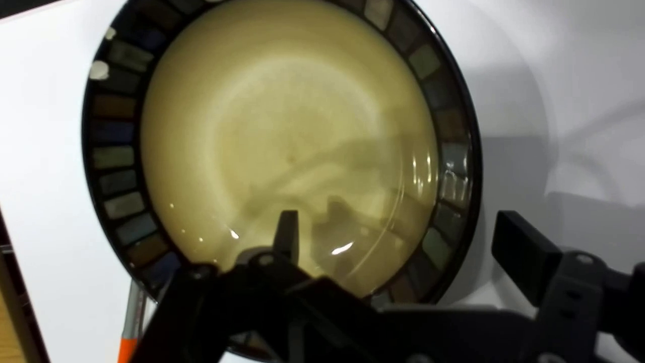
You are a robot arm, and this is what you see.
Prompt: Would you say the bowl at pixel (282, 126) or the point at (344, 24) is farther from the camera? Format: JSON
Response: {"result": "bowl at pixel (282, 126)"}

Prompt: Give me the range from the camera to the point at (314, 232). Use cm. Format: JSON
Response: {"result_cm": 22.6}

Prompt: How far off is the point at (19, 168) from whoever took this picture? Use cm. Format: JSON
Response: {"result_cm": 29.6}

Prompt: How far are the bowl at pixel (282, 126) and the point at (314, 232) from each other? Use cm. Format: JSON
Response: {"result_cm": 6.7}

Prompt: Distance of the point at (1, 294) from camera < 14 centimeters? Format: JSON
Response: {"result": false}

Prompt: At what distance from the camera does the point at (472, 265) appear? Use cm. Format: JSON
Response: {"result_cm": 22.4}

